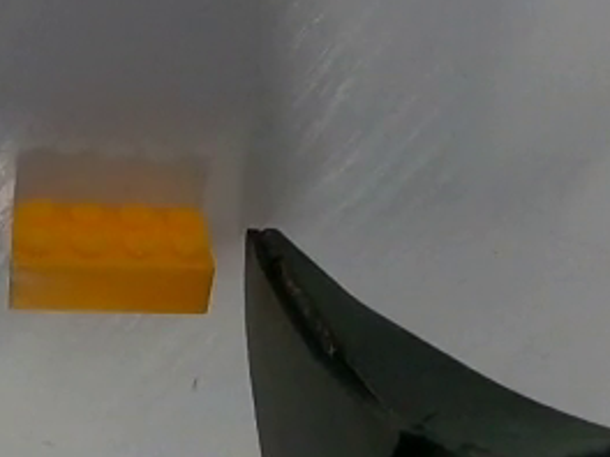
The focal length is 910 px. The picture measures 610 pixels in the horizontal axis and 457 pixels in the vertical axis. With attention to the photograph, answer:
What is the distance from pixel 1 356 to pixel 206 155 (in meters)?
0.055

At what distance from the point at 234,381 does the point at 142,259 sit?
1.86 inches

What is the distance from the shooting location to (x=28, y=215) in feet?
0.465

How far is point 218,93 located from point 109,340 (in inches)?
2.11

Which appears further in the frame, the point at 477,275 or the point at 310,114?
the point at 477,275

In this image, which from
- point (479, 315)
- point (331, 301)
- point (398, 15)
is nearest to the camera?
point (331, 301)

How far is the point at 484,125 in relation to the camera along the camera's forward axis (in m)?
0.157

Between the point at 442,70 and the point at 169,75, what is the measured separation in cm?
4.4

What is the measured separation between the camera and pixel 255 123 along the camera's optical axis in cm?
14.6

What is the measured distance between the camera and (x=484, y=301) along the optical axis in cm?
18.1

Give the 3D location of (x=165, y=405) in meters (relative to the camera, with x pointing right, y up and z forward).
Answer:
(-0.028, -0.034, 0.179)

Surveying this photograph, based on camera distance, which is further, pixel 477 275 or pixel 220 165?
pixel 477 275

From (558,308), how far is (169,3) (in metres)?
0.099

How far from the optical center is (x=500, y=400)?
0.086 metres

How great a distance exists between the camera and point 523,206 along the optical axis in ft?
0.556

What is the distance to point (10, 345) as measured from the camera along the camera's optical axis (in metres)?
0.162

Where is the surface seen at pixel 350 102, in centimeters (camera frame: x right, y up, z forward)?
(0.7, 2.0, 14.8)

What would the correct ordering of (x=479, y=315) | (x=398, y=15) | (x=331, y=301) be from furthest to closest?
(x=479, y=315)
(x=398, y=15)
(x=331, y=301)

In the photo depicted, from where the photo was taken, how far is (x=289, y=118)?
14.7 centimetres

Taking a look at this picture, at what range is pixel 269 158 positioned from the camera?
151 mm

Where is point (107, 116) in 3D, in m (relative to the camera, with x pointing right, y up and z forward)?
(-0.031, 0.018, 0.139)

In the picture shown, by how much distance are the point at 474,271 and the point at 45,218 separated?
80 millimetres
